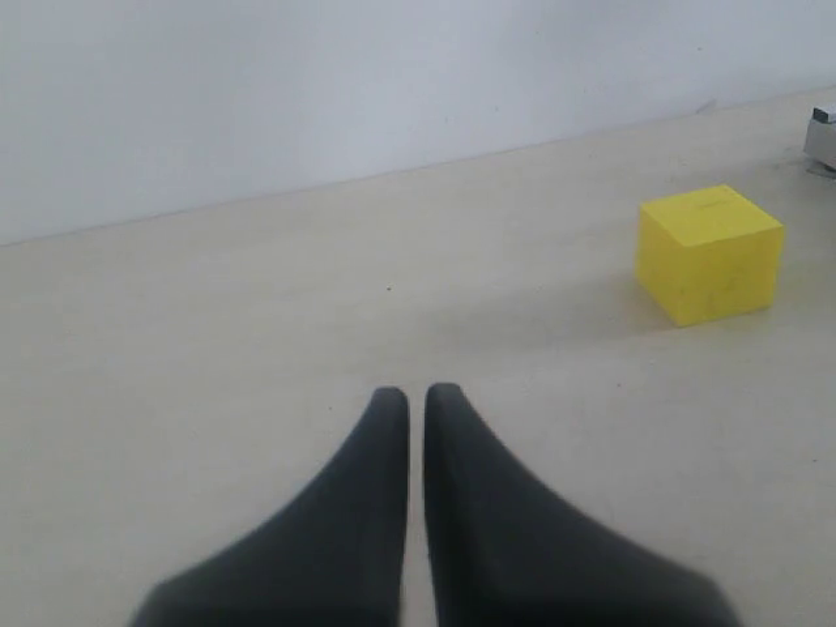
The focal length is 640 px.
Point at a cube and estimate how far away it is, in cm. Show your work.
Position in the image: (708, 252)
Opposite edges: (636, 270), (784, 238)
Apparent size = √((784 - 636)² + (270 - 238)²) = 151 px
Real size ≈ 9.1 cm
Distance = focal length · real size / apparent size = 640 · 9.1 / 151 = 38.6 cm
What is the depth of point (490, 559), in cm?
6.2
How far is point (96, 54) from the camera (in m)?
0.58
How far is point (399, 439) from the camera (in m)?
0.10
